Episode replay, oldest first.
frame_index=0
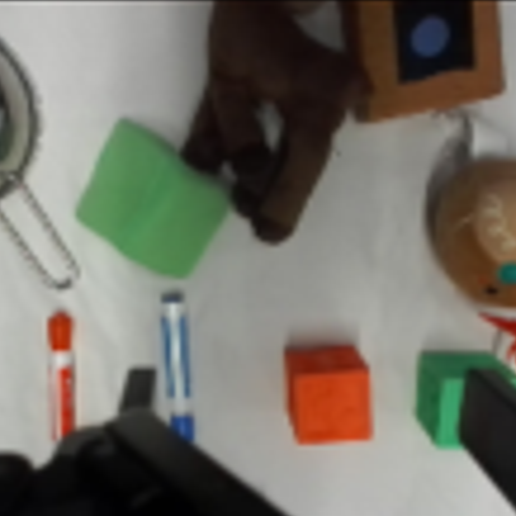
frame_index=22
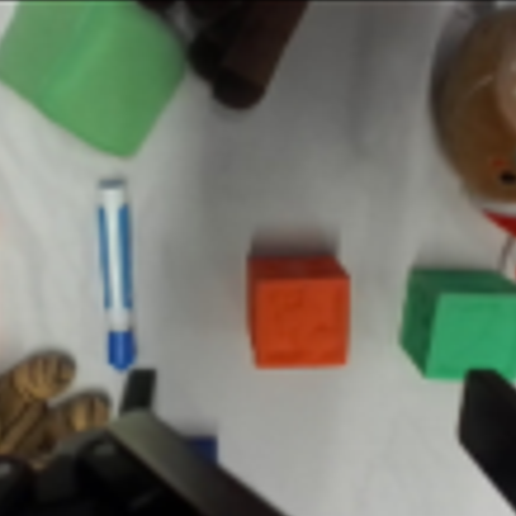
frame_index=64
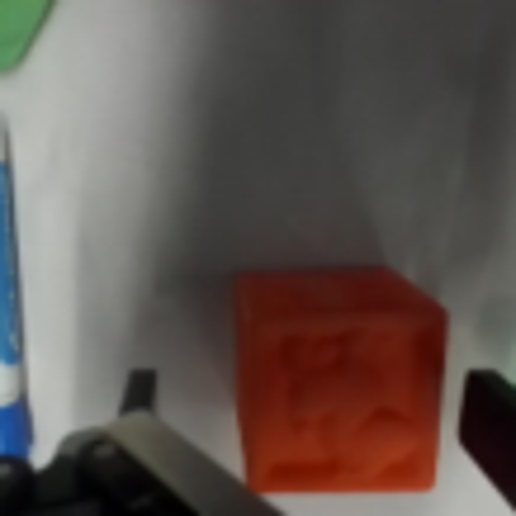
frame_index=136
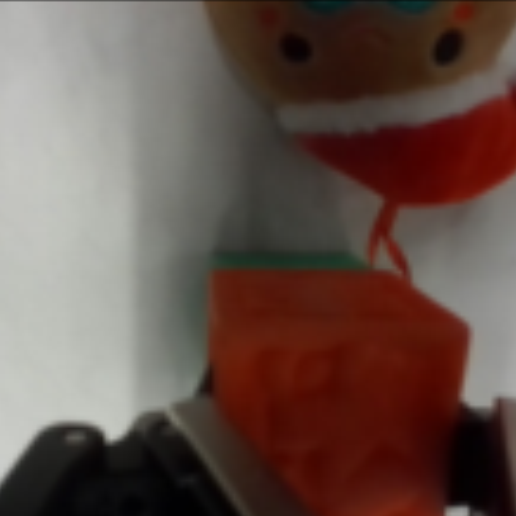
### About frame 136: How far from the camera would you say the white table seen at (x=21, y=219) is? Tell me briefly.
About 221 millimeters.

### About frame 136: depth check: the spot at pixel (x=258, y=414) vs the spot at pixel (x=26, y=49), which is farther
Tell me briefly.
The spot at pixel (x=26, y=49) is the more distant one.

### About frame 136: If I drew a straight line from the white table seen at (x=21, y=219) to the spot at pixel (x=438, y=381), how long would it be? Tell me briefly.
That's roughly 169 millimeters.

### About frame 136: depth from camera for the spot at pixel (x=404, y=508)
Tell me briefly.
I'd say 127 millimeters.

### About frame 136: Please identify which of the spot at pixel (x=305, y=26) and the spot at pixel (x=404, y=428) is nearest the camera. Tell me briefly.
It's the spot at pixel (x=404, y=428).

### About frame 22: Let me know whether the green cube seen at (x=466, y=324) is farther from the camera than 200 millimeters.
Yes

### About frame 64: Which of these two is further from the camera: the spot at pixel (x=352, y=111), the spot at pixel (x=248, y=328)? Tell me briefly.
The spot at pixel (x=352, y=111), I'd say.

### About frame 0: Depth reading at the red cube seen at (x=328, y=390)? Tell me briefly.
Roughly 425 millimeters.

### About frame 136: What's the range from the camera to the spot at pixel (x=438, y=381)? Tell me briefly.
Depth: 123 millimeters.

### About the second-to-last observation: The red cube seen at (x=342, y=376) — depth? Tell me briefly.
Around 166 millimeters.

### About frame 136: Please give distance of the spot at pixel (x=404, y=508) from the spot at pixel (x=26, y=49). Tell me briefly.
Just about 197 millimeters.

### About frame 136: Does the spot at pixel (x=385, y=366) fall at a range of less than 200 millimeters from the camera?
Yes

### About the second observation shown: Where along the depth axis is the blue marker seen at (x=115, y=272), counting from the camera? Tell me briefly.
Maybe 360 millimeters.

